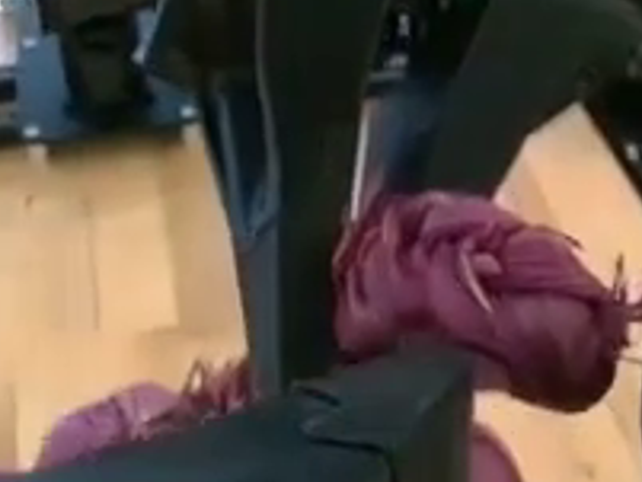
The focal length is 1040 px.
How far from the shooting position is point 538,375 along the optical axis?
0.384ft

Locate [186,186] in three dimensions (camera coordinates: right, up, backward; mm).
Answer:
(-90, 39, -746)

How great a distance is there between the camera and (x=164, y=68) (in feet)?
0.620

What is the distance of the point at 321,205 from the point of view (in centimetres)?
16.8

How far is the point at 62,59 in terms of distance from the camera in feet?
2.473

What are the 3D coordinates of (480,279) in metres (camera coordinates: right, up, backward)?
(0.020, -0.005, -0.125)

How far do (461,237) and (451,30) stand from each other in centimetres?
6.0

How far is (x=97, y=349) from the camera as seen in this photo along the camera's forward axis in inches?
25.29

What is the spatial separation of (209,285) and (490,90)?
0.517 m

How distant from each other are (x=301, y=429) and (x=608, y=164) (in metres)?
0.737

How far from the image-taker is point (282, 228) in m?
0.167

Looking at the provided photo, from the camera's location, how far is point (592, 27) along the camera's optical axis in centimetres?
17.2

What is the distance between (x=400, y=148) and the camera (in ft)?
0.609

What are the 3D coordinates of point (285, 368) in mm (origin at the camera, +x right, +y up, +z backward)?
(-5, -20, -167)

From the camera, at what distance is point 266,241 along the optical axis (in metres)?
0.171

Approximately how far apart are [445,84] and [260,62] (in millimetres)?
32
